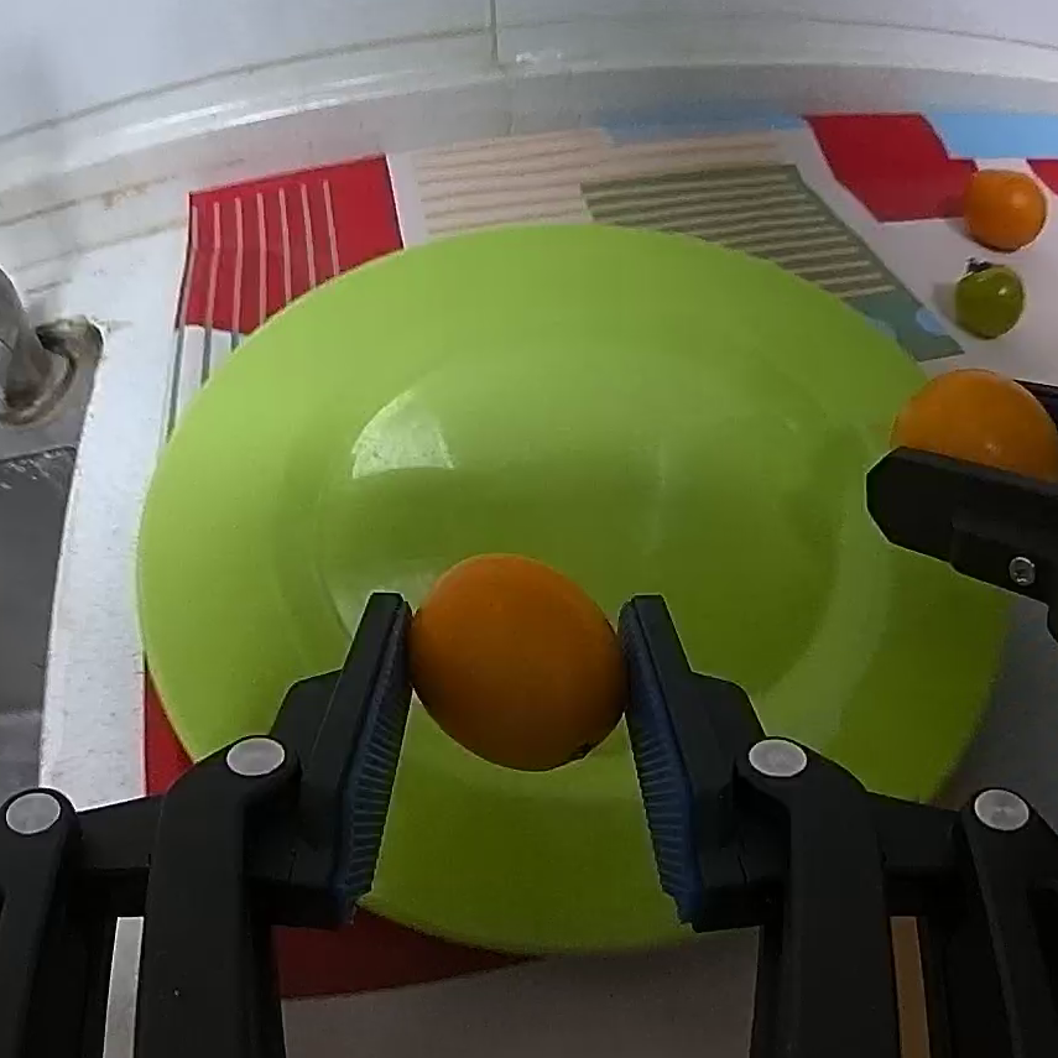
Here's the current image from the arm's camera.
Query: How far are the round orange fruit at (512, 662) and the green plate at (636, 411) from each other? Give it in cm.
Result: 12.6 centimetres
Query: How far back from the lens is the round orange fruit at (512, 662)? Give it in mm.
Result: 102 millimetres
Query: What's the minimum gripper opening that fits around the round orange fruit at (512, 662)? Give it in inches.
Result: 1.3 inches
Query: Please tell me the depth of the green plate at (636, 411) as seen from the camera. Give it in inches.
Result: 8.6 inches
